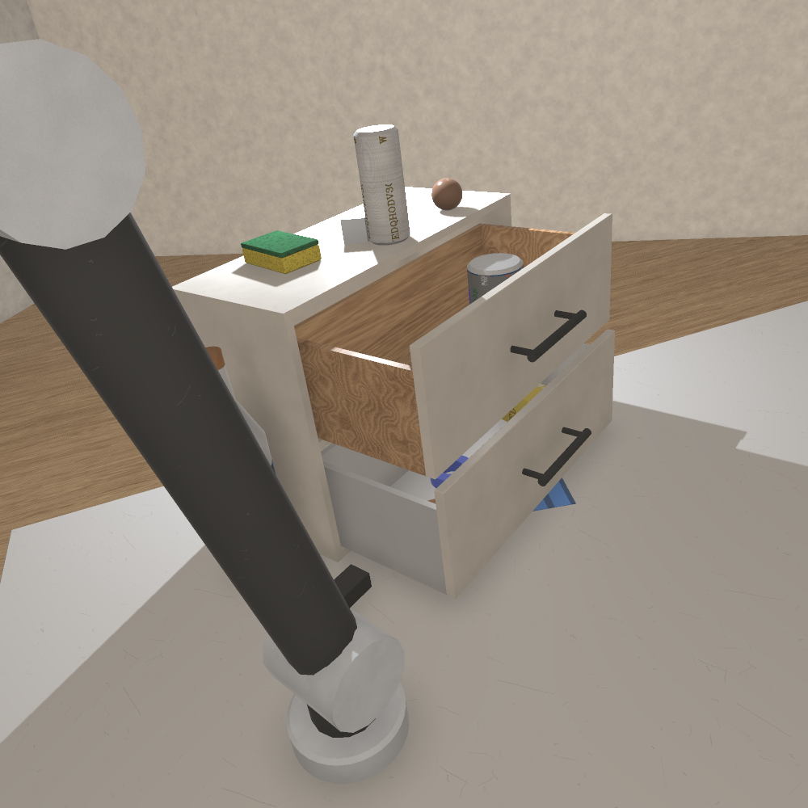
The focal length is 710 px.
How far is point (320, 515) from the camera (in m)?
0.869
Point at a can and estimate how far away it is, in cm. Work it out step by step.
Position in the image: (382, 183)
Endpoints: (374, 125), (389, 244)
Apparent span = √((389 - 374)² + (244 - 125)²) = 120 px
Physical span ≈ 13.7 cm
Distance = focal length × physical span / apparent span = 710 × 13.7 / 120 = 81.1 cm
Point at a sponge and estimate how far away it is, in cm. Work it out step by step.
Position in the image: (281, 251)
Endpoints: (241, 243), (319, 260)
Apparent span = √((319 - 241)² + (260 - 243)²) = 80 px
Physical span ≈ 10.1 cm
Distance = focal length × physical span / apparent span = 710 × 10.1 / 80 = 89.6 cm
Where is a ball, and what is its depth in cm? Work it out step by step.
Position in the image: (447, 194)
Endpoints: (439, 208), (454, 180)
Apparent span = √((454 - 439)² + (208 - 180)²) = 32 px
Physical span ≈ 4.1 cm
Distance = focal length × physical span / apparent span = 710 × 4.1 / 32 = 91.0 cm
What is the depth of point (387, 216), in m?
0.861
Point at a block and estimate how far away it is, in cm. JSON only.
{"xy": [354, 228], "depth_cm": 89.6}
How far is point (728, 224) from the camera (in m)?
3.755
